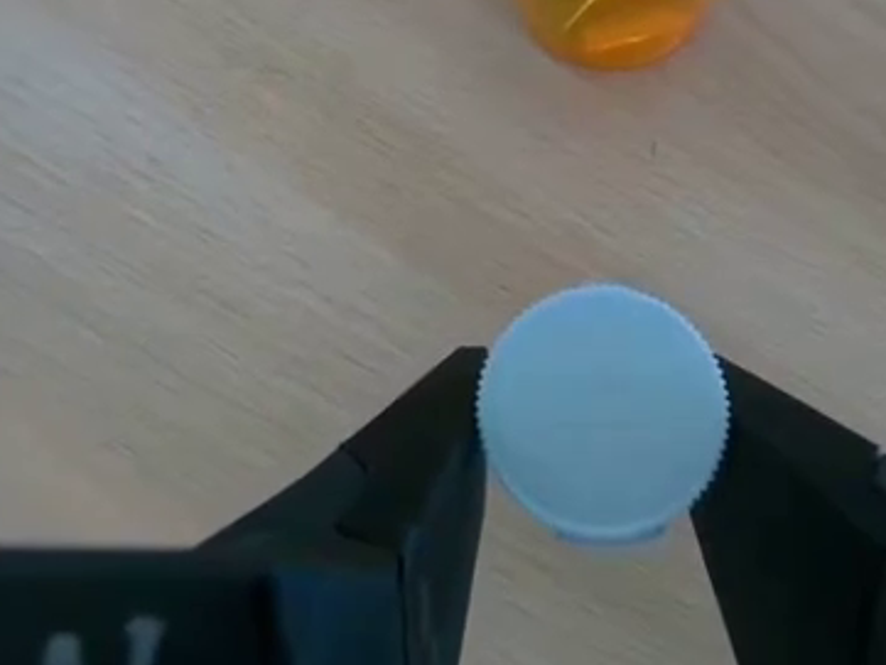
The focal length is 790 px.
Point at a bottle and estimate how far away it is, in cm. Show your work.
Location: (602, 413)
Endpoints: (512, 321), (696, 505)
Size in the image = sqrt((696 - 512)^2 + (505 - 321)^2) = 260 px
Actual size ≈ 2.7 cm
Depth = focal length * actual size / size in the image = 790 * 2.7 / 260 = 8.2 cm
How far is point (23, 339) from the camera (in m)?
0.15
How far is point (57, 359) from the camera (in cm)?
15.0
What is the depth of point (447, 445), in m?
0.07
